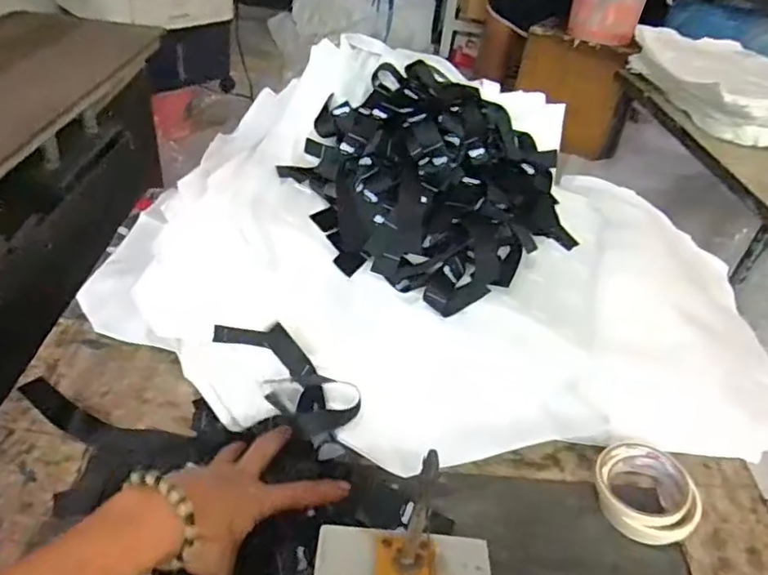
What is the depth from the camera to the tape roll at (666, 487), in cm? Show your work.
Edges: (597, 494), (700, 494)
Real span parallel to the image plane ≈ 9.8 cm
Span in the image = 700 - 597 = 103 px
Focal length ≈ 590 px
Distance = focal length · real span / span in the image = 590 · 9.8 / 103 = 56.1 cm
